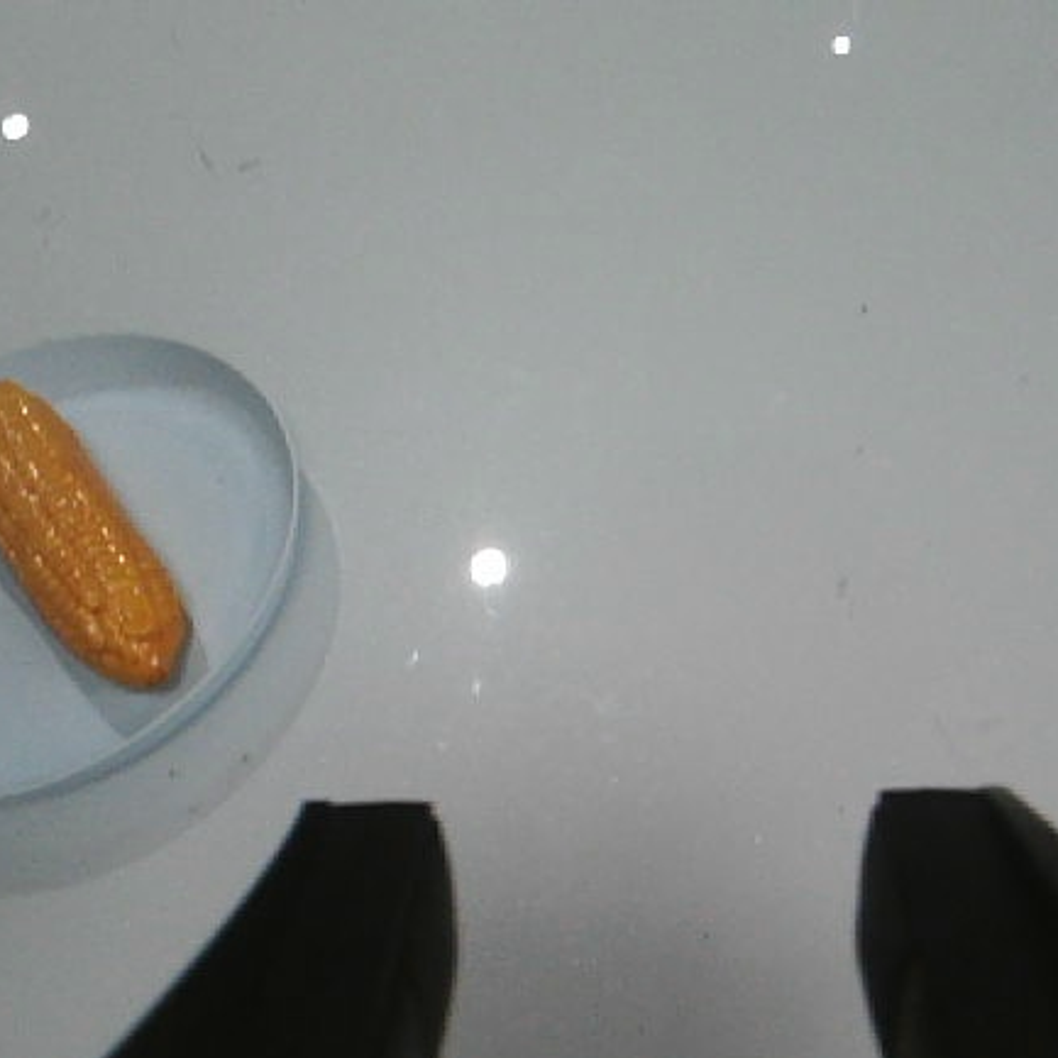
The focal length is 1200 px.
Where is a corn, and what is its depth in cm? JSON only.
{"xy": [15, 465], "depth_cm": 40.3}
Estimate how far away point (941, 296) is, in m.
0.45
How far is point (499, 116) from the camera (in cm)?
53.0
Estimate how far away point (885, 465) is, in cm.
41.5
